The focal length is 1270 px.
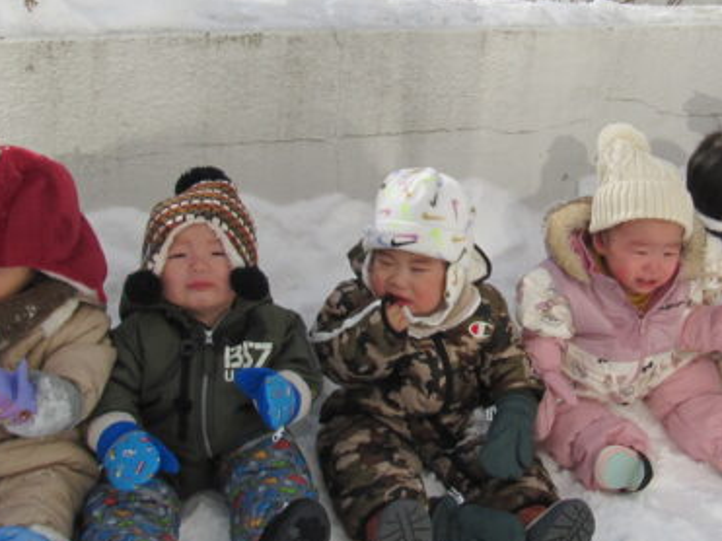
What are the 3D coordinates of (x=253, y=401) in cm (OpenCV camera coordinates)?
(-19, 24, 242)

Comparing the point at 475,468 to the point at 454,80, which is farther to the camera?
the point at 454,80

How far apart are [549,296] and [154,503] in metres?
0.85

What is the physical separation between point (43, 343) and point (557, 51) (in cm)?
144

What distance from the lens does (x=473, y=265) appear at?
8.26 feet

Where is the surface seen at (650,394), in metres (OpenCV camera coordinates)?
(0.62, 0.27, 2.70)

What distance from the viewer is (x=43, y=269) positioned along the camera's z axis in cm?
232

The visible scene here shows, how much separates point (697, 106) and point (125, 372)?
1692 mm

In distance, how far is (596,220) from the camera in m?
2.52

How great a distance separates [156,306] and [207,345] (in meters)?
0.12

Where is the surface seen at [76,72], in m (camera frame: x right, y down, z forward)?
(-0.60, -0.42, 2.77)

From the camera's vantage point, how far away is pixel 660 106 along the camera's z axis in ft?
10.6

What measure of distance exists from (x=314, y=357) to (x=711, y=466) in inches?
33.0

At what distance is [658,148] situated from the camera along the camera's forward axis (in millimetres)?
3278

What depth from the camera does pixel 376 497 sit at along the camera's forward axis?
2.29 metres

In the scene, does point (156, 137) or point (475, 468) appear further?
point (156, 137)

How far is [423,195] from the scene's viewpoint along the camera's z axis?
2417 millimetres

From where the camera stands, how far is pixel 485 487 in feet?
7.82

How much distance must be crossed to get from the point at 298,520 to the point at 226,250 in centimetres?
58

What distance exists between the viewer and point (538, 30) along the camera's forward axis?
9.98ft
